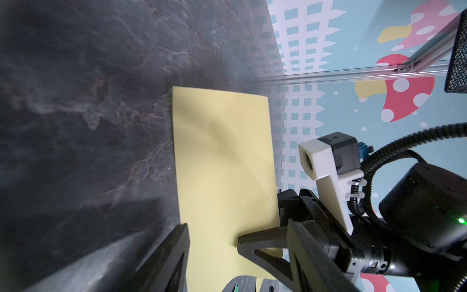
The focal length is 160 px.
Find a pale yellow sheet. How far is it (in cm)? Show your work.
Location: (229, 139)
Endpoints: (218, 90), (234, 276)
Size in the image = sqrt((234 - 218)**2 + (276 - 90)**2) = 187 px
True size ~ 16.1 cm
Distance = focal length * true size / size in the image = 160 * 16.1 / 187 = 13.8 cm
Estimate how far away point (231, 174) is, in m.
0.130
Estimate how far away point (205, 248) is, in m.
0.127
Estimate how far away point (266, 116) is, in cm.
15.1
